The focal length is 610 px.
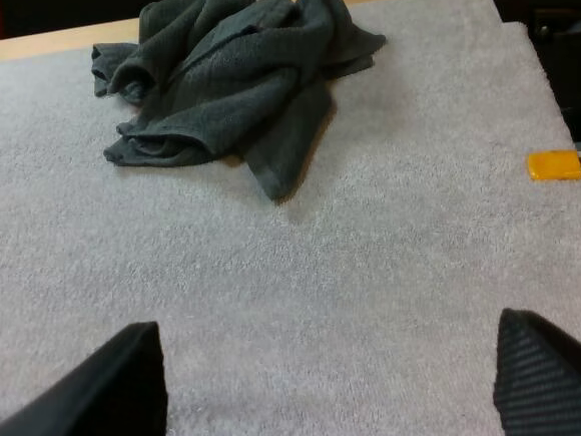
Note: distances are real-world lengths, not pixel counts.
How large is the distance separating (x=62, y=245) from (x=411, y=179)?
0.277m

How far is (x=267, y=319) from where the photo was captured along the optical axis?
39.2cm

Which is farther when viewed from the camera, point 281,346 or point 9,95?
point 9,95

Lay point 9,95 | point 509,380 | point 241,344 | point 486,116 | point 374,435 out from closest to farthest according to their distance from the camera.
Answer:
point 509,380
point 374,435
point 241,344
point 486,116
point 9,95

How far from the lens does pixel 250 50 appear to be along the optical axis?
50.3 cm

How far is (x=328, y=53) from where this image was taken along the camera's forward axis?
0.544 metres

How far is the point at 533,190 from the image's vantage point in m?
0.422

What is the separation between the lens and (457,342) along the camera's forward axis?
0.353 m

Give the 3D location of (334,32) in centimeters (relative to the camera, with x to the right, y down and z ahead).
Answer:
(3.9, -16.5, 54.5)

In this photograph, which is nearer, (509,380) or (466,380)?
(509,380)

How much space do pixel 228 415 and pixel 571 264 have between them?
22.5cm

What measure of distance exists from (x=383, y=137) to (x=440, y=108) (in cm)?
5.6

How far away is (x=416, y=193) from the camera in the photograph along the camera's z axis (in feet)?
1.452

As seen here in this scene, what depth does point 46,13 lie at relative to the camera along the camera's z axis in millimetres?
1173

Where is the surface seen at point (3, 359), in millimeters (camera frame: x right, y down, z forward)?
(-194, 96, 417)

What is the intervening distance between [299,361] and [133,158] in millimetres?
258

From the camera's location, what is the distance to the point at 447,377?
1.111ft

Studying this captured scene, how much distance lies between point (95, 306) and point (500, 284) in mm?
272

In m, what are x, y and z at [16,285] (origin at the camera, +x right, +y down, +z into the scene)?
(-0.207, 0.051, 0.466)

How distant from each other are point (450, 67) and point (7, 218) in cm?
40.5

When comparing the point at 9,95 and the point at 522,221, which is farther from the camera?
the point at 9,95

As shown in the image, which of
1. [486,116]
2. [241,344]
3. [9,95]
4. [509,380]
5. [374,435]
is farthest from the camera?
[9,95]

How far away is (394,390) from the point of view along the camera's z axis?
13.38 inches
